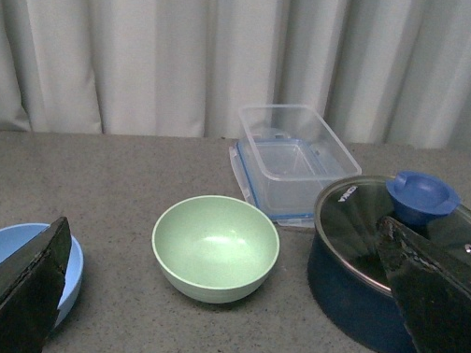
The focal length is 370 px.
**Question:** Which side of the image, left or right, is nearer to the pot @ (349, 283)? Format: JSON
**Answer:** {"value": "right"}

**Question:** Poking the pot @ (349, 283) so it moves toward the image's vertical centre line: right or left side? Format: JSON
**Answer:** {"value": "right"}

